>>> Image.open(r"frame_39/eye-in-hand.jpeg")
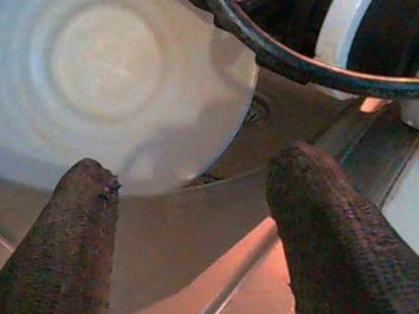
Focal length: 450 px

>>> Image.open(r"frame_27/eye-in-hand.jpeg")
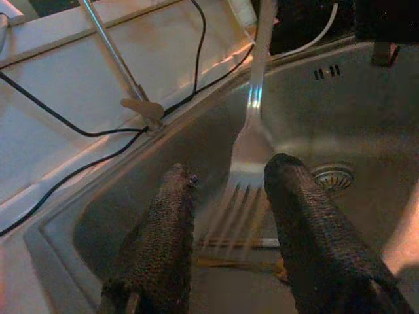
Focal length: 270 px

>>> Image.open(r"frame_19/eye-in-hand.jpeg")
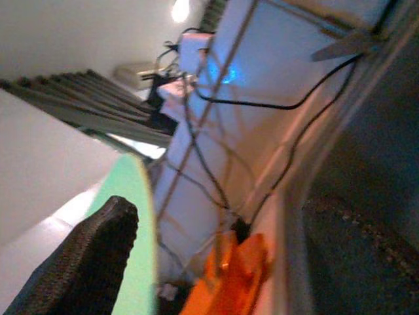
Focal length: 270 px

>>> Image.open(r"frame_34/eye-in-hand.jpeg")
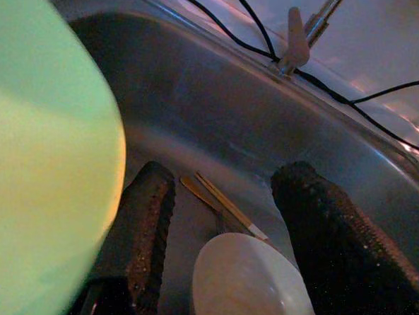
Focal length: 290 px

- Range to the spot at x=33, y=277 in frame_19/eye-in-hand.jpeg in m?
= 0.061
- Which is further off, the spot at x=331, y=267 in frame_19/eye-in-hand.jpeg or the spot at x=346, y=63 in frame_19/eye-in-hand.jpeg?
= spot at x=346, y=63 in frame_19/eye-in-hand.jpeg
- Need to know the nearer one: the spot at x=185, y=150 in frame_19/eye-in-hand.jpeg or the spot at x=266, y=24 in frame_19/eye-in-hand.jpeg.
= spot at x=266, y=24 in frame_19/eye-in-hand.jpeg
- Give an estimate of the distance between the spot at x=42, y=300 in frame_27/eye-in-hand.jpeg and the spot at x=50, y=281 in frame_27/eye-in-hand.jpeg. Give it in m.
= 0.019
